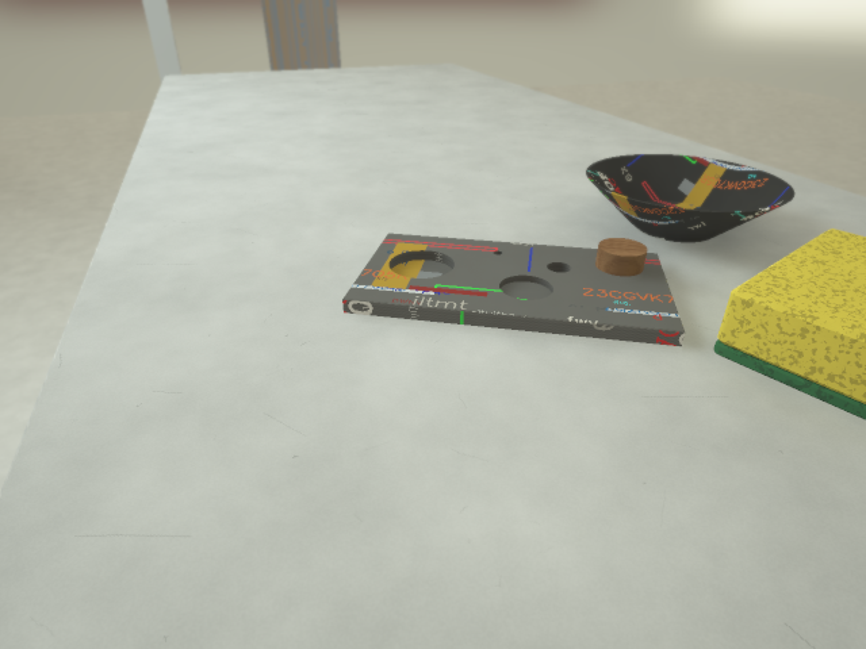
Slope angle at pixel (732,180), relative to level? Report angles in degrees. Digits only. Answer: 42
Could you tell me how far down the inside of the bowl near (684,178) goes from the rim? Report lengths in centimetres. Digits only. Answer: 3
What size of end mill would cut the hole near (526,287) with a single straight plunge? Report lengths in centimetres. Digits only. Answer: 3
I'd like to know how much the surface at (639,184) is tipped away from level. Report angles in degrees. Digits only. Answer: 42
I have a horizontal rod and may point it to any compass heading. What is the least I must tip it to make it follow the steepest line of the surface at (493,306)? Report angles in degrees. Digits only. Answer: 1
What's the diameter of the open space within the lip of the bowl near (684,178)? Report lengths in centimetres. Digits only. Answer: 13
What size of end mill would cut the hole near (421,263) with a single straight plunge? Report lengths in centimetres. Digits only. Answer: 4
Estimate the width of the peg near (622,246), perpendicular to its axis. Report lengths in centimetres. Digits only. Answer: 3
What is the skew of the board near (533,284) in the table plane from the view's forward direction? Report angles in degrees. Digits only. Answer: 79
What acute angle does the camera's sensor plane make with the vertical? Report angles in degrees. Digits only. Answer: 31
